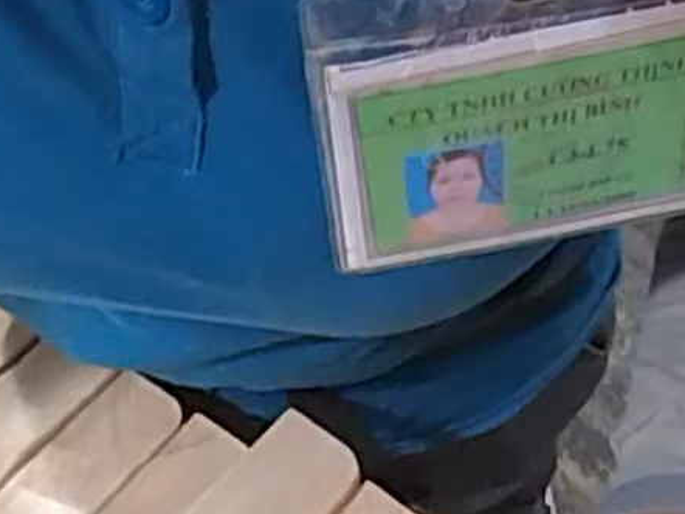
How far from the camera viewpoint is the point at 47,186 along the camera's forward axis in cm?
25.6

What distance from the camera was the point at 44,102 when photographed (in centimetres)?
24.2

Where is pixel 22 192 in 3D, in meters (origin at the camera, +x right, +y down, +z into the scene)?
(-0.075, -0.016, 0.257)

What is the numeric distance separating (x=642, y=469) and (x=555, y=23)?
132 millimetres

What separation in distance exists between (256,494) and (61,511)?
108mm

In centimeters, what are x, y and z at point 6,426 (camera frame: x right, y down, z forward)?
(-12.2, 6.1, 41.0)

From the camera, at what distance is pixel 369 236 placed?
24.8 cm

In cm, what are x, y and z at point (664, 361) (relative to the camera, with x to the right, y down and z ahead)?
(9.6, 3.1, 30.5)

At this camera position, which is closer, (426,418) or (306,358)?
(306,358)

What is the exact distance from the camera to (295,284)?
0.26 meters

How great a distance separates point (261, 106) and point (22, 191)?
0.06 m

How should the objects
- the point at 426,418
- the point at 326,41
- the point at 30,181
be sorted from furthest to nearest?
the point at 426,418 → the point at 30,181 → the point at 326,41

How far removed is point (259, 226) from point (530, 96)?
74mm

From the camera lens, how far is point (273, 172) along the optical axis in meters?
0.25

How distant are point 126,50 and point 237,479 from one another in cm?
14.1

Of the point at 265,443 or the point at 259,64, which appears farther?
the point at 265,443

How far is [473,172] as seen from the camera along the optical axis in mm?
236

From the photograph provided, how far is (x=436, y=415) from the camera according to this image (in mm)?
477

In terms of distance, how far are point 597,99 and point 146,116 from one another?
0.10m

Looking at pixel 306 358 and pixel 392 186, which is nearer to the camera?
pixel 392 186

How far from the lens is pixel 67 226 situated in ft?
0.86

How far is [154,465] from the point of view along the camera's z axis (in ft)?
1.33

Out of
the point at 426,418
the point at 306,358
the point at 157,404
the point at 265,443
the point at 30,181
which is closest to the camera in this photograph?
the point at 30,181
